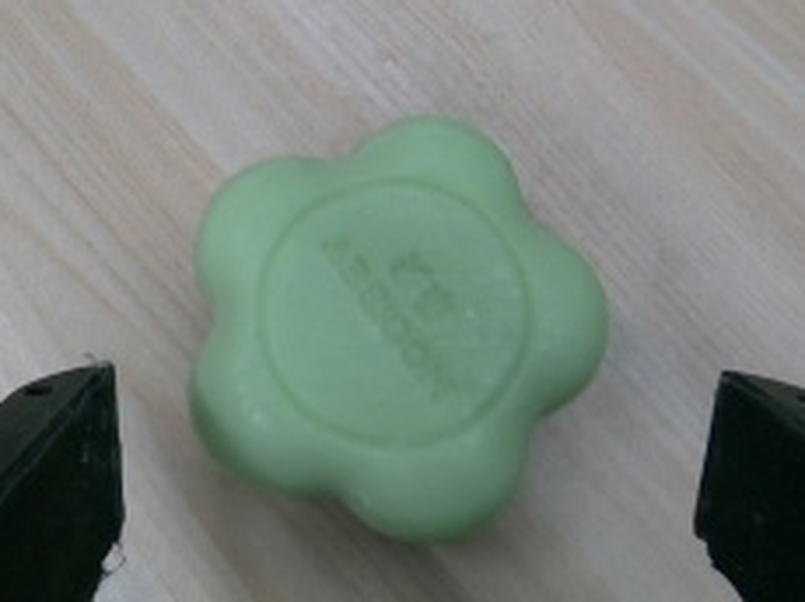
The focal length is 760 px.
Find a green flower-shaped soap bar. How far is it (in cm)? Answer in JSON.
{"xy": [411, 316], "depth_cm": 10.7}
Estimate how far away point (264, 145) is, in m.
0.15
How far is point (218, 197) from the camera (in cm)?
11.5
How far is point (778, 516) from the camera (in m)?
0.08
